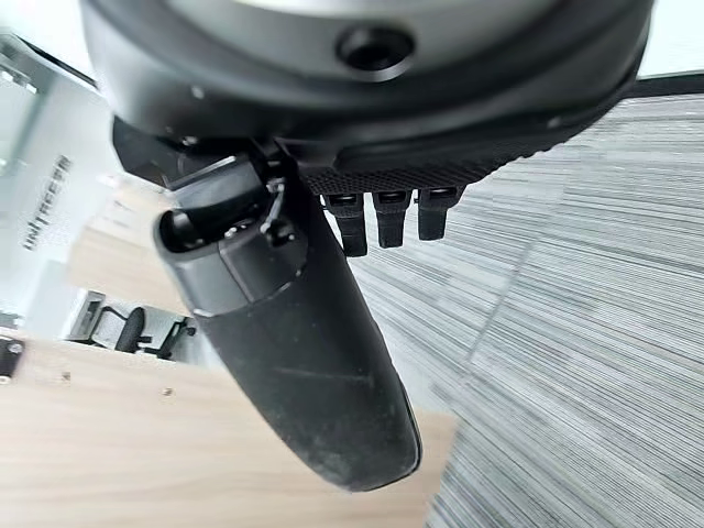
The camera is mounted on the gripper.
Does pixel 583,216 appear closer to the camera than pixel 274,296 in this picture?
=> No.
the depth at pixel 695,149 (millimeters)? Reply in plain English.
=> I'd say 570 mm.
Could you estimate how far pixel 618,117 is from the camera (millimeters)? Reply in plain English.
=> 687 mm, roughly.
Taking 790 mm as the threshold, is pixel 652,354 beyond it from the camera?
=> No.
Say which is more distant from the camera: pixel 186,22 or pixel 616,185. Reply in plain English.
=> Pixel 616,185 is deeper.
how far is pixel 616,185 from pixel 618,117 in real life
(Unit: millimeters) Reply in plain English.
=> About 157 mm.
